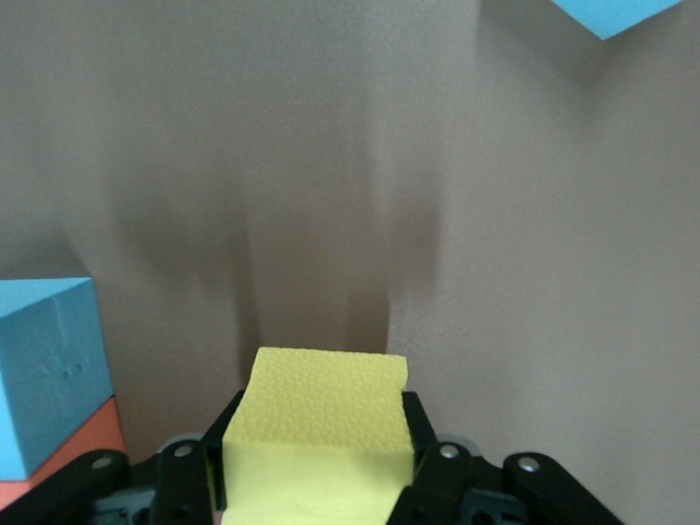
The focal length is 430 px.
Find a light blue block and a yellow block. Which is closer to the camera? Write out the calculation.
Light blue block: pixel (55, 372), depth: about 16.9 cm
Yellow block: pixel (319, 451), depth: about 11.8 cm
Comparison: 11.8 < 16.9
Closer: yellow block
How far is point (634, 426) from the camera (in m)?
0.214
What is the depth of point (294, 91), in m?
0.177
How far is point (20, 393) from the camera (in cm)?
15.1
